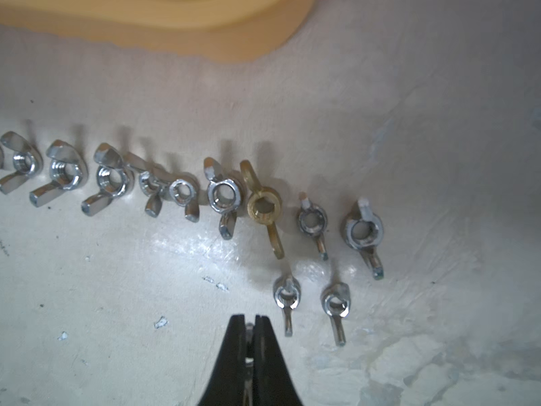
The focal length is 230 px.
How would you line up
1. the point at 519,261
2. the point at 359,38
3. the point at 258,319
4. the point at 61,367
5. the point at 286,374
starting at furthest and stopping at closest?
the point at 61,367 > the point at 519,261 > the point at 359,38 > the point at 258,319 > the point at 286,374

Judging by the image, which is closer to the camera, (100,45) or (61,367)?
(100,45)

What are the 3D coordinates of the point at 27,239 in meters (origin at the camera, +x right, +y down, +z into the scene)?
(-0.171, 0.024, 0.144)

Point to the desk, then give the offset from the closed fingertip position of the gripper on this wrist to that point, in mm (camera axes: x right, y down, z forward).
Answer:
(139, 334), offset (-85, 38, 61)

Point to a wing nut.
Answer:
[249,329]

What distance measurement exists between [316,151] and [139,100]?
0.10 meters

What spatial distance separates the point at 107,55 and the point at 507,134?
213 millimetres

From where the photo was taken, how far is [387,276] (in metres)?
0.14

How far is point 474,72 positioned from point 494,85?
0.01 m

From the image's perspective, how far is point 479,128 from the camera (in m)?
0.12

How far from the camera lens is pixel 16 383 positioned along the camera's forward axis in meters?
0.17

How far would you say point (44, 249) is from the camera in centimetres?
14.5

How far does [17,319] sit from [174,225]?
153 millimetres

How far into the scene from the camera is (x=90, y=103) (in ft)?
0.41

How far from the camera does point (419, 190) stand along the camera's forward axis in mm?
130

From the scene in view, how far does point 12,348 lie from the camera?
163mm

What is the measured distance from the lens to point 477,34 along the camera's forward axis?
0.375 feet

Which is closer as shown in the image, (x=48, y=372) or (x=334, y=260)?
(x=334, y=260)

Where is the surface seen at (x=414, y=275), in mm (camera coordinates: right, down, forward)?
(81, 38, 139)
